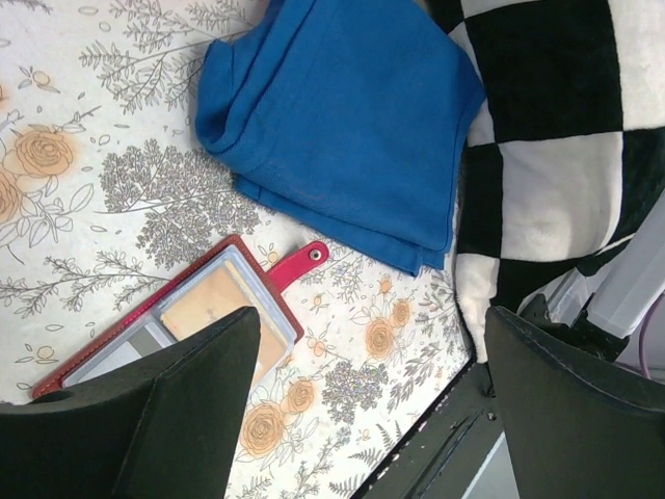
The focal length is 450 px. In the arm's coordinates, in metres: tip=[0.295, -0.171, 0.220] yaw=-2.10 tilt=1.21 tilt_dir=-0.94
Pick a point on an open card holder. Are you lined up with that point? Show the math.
Open card holder: at (280, 274)
Where the gripper would land, going straight down: (150, 315)
Gap right in the picture ≈ 0.101 m
Gap up in the picture ≈ 0.035 m
Picture right, in the arm's axes = (cos(yaw), sin(yaw)) = (cos(-2.10), sin(-2.10)) = (-0.505, -0.863)
Picture up, in the arm's axes = (-sin(yaw), cos(yaw)) = (0.863, -0.505)
Move = gap right · picture right + gap up · picture up = 0.101 · (-0.505, -0.863) + 0.035 · (0.863, -0.505) = (-0.021, -0.105) m
New position = tip + move = (0.295, -0.171) + (-0.021, -0.105) = (0.274, -0.276) m
Distance to move = √((-0.021)² + (-0.105)²) = 0.107 m
Lined up (within 0.02 m)? 0.107 ≥ 0.02, so no
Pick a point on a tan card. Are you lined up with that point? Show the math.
Tan card: at (211, 301)
Where the gripper would land, going straight down: (150, 315)
Gap right in the picture ≈ 0.037 m
Gap up in the picture ≈ 0.010 m
Picture right, in the arm's axes = (cos(yaw), sin(yaw)) = (cos(-2.10), sin(-2.10)) = (-0.505, -0.863)
Picture up, in the arm's axes = (-sin(yaw), cos(yaw)) = (0.863, -0.505)
Move = gap right · picture right + gap up · picture up = 0.037 · (-0.505, -0.863) + 0.010 · (0.863, -0.505) = (-0.010, -0.037) m
New position = tip + move = (0.295, -0.171) + (-0.010, -0.037) = (0.285, -0.208) m
Distance to move = √((-0.010)² + (-0.037)²) = 0.038 m
Lined up (within 0.02 m)? 0.038 ≥ 0.02, so no
